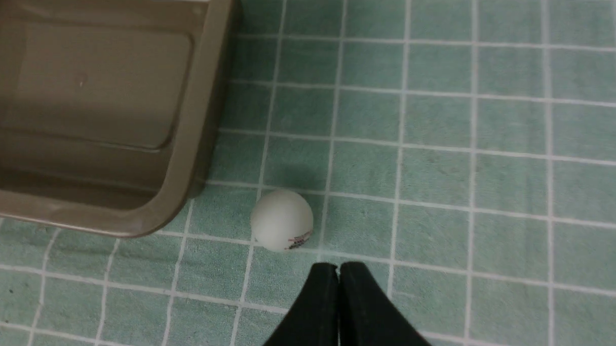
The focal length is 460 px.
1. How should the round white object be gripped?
Gently, around its middle
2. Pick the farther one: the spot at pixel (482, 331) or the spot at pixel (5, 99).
the spot at pixel (5, 99)
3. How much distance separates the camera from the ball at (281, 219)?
282 millimeters
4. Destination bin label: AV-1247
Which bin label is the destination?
The destination bin label is AV-1247.
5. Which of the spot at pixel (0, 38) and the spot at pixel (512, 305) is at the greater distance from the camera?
the spot at pixel (0, 38)
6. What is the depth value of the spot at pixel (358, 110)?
336 millimeters
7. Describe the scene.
A small white ball rests on a green surface with a pale grid pattern. A brown, rounded-edge container sits at the upper left, and dark gripper tips reach in from the bottom.
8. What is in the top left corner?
A brown tray or bin
